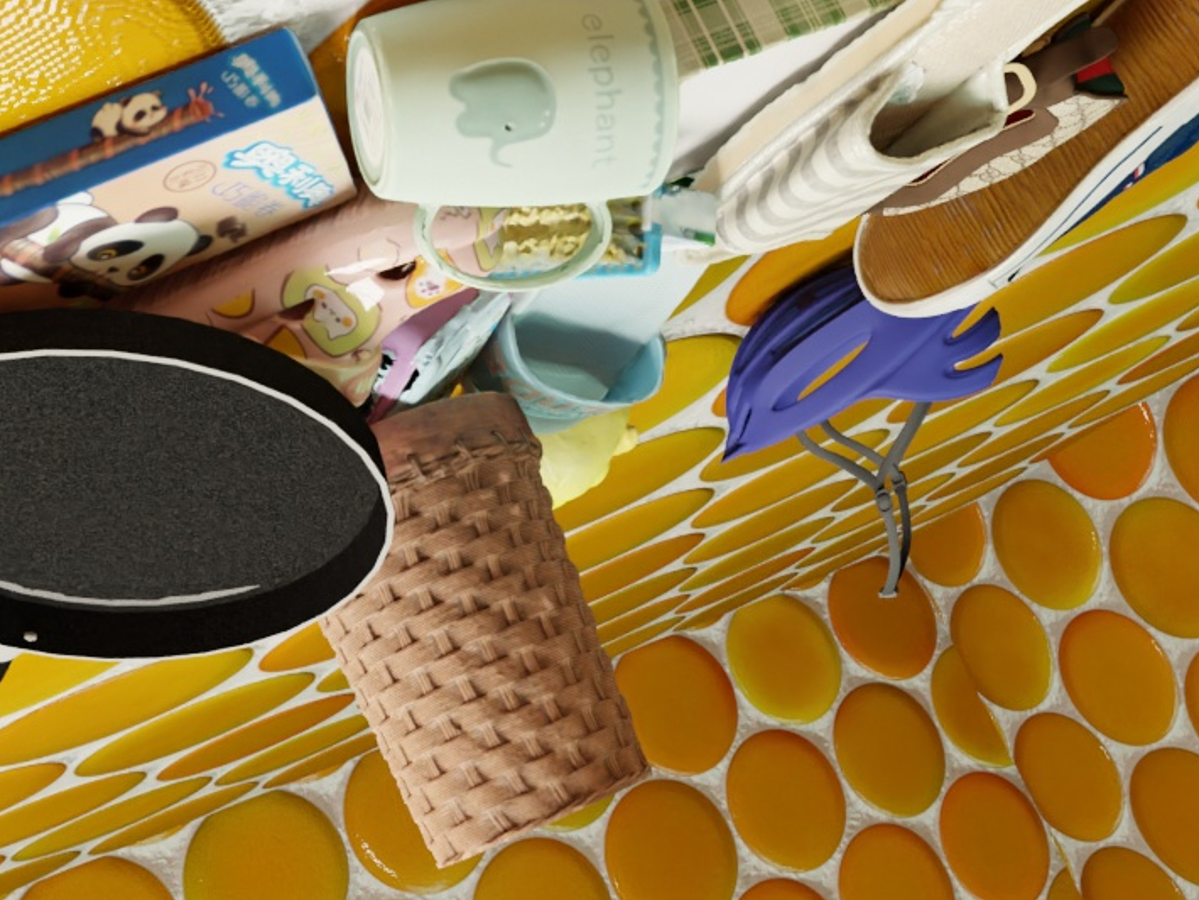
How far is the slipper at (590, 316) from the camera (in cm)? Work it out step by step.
Opposite edges: (509, 394), (709, 199)
Actual size parallel to the image plane ~ 15.0 cm
Size in the image = sqrt((709 - 509)**2 + (394 - 199)**2) = 279 px
Focal length ~ 1550 px
Depth = focal length * actual size / size in the image = 1550 * 15.0 / 279 = 83.3 cm
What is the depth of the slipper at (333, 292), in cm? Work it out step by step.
Opposite edges: (114, 300), (505, 305)
Actual size parallel to the image plane ~ 16.2 cm
Size in the image = sqrt((505 - 114)**2 + (305 - 300)**2) = 391 px
Depth = focal length * actual size / size in the image = 1550 * 16.2 / 391 = 64.2 cm
